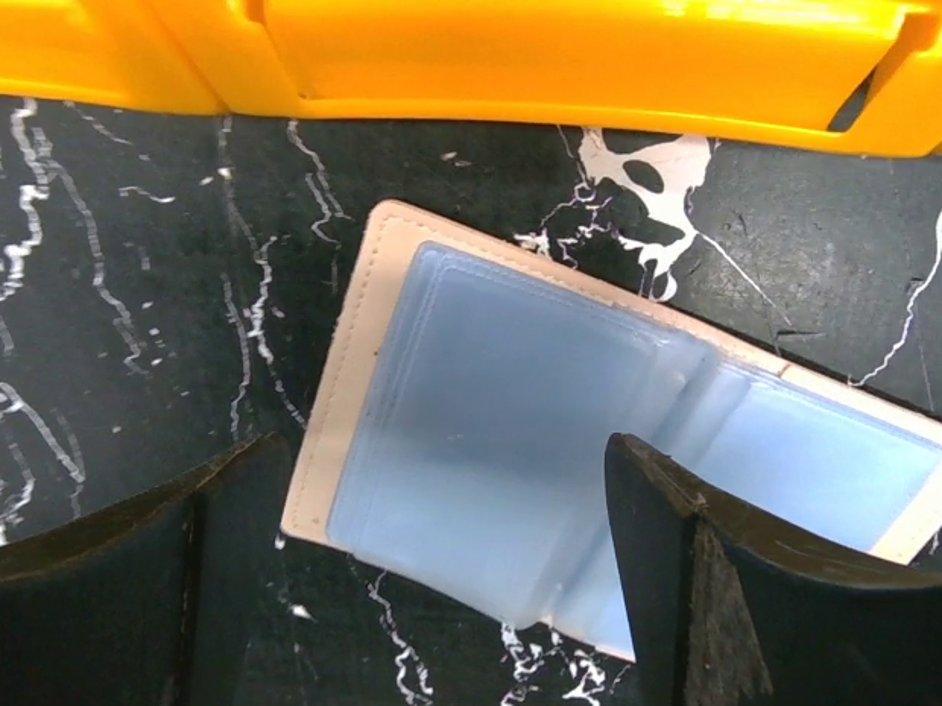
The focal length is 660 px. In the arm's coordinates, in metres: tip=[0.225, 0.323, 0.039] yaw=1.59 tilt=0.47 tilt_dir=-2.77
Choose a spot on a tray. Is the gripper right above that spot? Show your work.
Tray: at (561, 61)
Spot straight below the gripper: (459, 404)
Error right in the image: about 0.024 m
Error up in the image: about 0.080 m
Image right, in the arm's axes = (cos(yaw), sin(yaw)) = (cos(1.59), sin(1.59)) = (-0.019, 1.000)
Image up, in the arm's axes = (-sin(yaw), cos(yaw)) = (-1.000, -0.019)
Move = error right * image right + error up * image up = 0.024 * (-0.019, 1.000) + 0.080 * (-1.000, -0.019) = (-0.080, 0.022) m
New position = tip + move = (0.225, 0.323) + (-0.080, 0.022) = (0.145, 0.345) m
Distance to move = sqrt((-0.080)^2 + 0.022^2) = 0.083 m
Lined up (within 0.02 m)? 0.083 >= 0.02, so no
